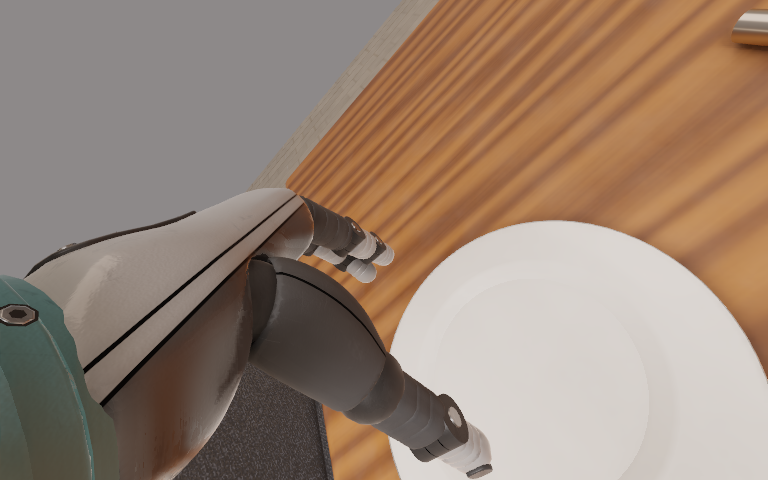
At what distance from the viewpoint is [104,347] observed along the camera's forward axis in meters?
0.049

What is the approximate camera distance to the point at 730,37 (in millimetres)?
294

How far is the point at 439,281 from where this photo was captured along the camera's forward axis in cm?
37.1

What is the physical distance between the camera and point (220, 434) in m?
0.592

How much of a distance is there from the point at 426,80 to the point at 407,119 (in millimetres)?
91

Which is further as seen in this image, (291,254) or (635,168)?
(635,168)

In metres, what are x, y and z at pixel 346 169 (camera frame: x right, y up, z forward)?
(-0.077, 0.144, 0.689)

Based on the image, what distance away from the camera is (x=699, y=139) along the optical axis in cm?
27.4

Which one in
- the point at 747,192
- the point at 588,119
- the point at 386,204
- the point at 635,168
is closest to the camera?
the point at 747,192

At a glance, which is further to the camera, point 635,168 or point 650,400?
point 635,168

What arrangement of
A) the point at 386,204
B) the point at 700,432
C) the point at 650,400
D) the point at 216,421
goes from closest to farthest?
the point at 216,421
the point at 700,432
the point at 650,400
the point at 386,204

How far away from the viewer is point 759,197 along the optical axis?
232mm

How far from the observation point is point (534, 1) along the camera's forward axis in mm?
517

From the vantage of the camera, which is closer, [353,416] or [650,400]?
[353,416]

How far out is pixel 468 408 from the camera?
0.295 m

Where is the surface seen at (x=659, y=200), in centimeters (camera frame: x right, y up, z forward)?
(22.3, 3.2, 27.3)

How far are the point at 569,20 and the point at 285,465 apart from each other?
0.858 metres

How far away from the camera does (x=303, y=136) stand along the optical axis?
347.6 cm

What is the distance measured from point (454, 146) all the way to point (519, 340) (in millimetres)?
294

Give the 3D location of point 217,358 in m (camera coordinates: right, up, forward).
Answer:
(-0.031, -0.022, 0.064)

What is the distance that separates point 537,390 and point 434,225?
0.227 meters

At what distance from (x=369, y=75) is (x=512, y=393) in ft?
10.378

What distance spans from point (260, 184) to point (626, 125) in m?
3.792
